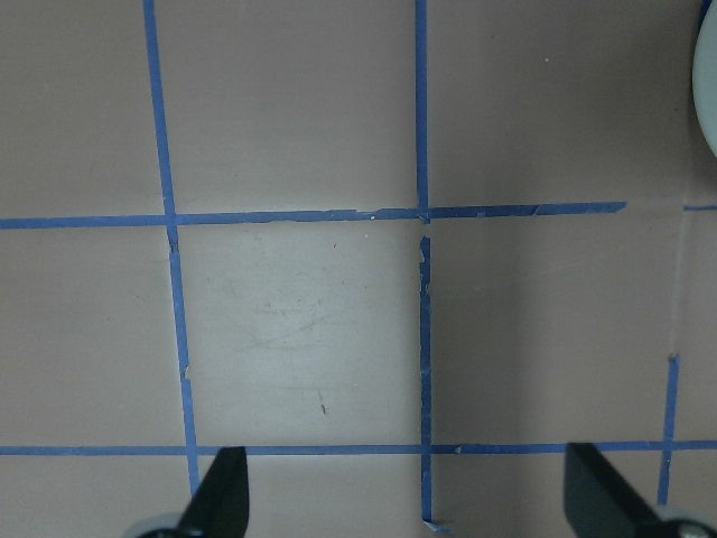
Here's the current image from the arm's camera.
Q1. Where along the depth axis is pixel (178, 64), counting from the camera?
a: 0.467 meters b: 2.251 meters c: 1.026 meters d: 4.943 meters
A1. a

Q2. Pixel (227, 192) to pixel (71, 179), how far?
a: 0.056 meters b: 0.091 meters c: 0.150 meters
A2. c

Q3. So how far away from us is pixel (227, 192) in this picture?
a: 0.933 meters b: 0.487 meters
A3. b

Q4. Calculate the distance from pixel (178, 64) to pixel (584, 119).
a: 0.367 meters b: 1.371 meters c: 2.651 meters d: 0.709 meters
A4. a

